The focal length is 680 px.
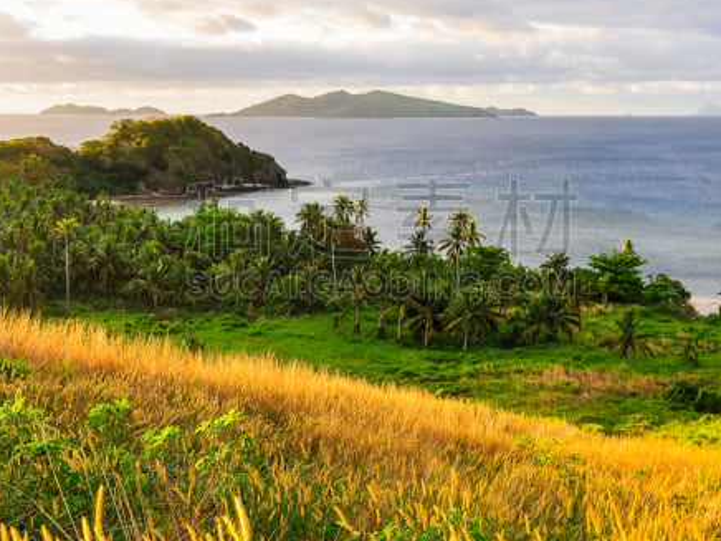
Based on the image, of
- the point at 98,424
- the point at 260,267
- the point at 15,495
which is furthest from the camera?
the point at 260,267

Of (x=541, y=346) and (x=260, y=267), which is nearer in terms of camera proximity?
(x=541, y=346)

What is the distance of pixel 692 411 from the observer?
35.4 meters

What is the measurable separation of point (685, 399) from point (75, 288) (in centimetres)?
5483

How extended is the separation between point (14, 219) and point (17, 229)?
19.3 feet

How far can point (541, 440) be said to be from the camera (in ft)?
29.8

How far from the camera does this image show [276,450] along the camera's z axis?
5724mm

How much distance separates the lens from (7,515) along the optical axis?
11.0 feet

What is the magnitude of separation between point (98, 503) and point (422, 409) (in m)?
9.06

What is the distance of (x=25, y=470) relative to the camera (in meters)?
3.87

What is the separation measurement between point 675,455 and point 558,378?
33.5 meters

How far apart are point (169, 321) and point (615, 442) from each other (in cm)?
5379

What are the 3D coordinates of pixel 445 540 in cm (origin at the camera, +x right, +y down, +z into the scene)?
(41, 128, 326)

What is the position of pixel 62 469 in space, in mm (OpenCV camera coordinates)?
(-1698, 1129, 3963)

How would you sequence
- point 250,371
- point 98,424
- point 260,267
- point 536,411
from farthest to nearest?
point 260,267 > point 536,411 > point 250,371 > point 98,424

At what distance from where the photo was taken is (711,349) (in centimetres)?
4934

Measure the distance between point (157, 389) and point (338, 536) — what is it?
4.66 metres

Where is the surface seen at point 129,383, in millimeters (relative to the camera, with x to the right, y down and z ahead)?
(-2496, 1217, 7480)

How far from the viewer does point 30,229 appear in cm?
6828

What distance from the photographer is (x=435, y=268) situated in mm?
70721

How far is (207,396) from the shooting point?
7758mm

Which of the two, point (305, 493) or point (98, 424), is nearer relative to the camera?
point (305, 493)

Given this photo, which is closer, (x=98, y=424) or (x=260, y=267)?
(x=98, y=424)
